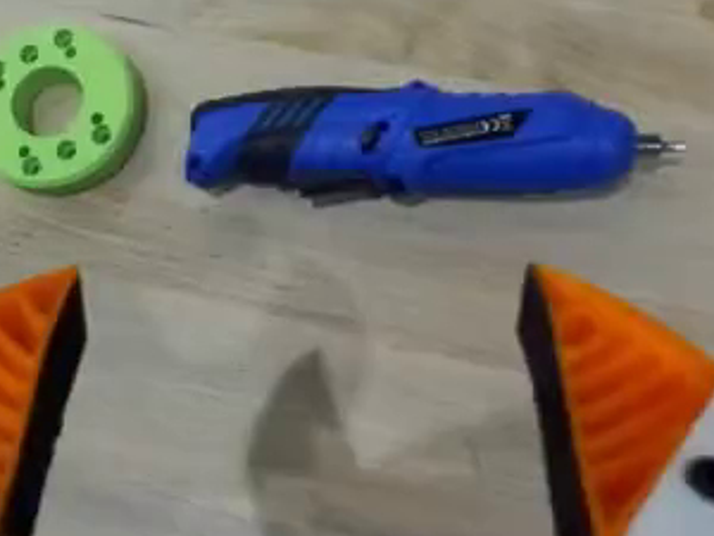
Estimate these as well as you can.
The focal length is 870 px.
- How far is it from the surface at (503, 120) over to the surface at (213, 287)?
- 0.158 metres
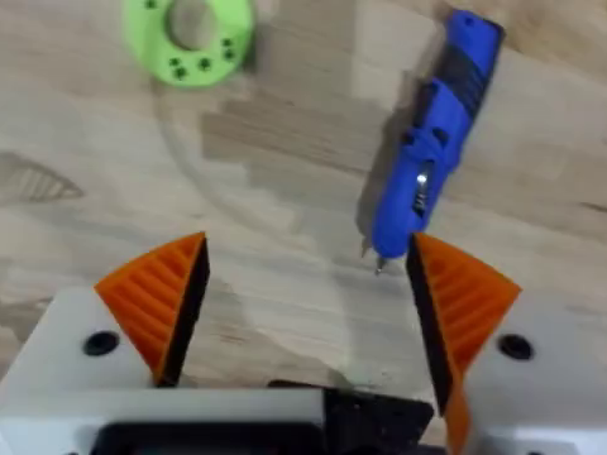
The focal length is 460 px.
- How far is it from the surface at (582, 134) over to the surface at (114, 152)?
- 0.406 metres
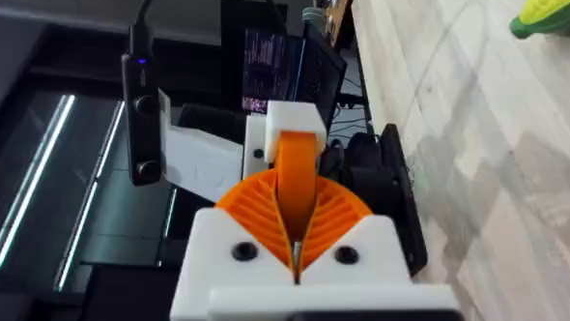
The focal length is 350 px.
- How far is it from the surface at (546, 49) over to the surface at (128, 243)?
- 2.964 metres
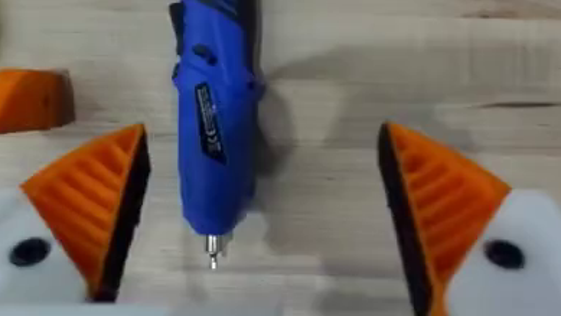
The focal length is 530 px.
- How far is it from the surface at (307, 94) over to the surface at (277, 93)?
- 0.021 metres
